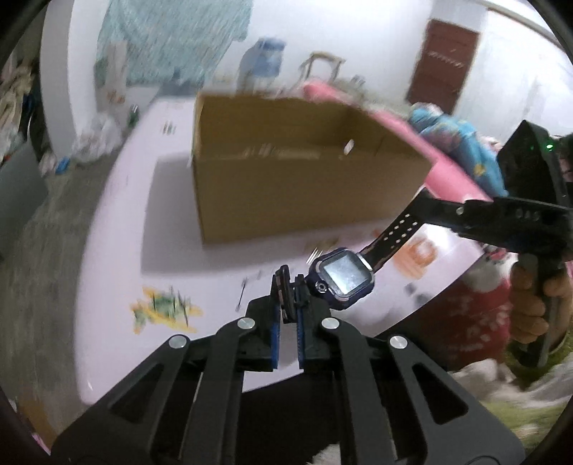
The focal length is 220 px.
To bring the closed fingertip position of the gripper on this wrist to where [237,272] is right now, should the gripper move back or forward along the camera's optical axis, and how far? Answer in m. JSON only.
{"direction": "forward", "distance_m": 0.084}

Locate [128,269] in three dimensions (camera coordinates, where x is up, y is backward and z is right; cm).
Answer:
(-4.3, -18.3, -16.8)

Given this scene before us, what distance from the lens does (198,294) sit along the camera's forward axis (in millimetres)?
189

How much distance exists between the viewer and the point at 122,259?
189 millimetres

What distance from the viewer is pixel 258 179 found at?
17.9 cm

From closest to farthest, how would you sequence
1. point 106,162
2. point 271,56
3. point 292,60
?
point 106,162
point 271,56
point 292,60

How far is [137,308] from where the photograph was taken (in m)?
0.16

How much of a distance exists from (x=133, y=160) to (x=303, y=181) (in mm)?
316

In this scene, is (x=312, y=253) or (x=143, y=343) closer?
(x=143, y=343)

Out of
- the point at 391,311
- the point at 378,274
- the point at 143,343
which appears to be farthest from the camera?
the point at 378,274

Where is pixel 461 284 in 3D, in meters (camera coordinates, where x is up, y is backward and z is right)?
(-0.107, -0.311, 0.328)

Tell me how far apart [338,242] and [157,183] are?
26.8cm

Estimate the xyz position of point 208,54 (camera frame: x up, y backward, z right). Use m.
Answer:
(1.486, -1.353, -0.685)

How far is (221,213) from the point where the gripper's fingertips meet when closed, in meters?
0.10

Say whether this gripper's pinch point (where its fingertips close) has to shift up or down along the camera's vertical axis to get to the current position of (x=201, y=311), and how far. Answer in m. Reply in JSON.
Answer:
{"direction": "down", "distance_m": 0.040}

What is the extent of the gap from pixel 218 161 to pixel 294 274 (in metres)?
0.13

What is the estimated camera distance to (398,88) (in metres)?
2.31

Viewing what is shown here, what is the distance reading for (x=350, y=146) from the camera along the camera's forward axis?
0.41 meters

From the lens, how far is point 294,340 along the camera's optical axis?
0.18 m

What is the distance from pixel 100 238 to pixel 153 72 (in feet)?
6.26

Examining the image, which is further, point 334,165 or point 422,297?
point 422,297

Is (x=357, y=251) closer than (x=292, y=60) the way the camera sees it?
Yes

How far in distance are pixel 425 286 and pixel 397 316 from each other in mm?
71

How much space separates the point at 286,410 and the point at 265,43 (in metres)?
2.06

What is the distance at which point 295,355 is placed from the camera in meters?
0.17

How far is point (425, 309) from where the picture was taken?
0.741ft

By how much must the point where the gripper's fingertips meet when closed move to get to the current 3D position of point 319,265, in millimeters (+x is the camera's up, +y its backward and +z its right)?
(9, -18, 22)
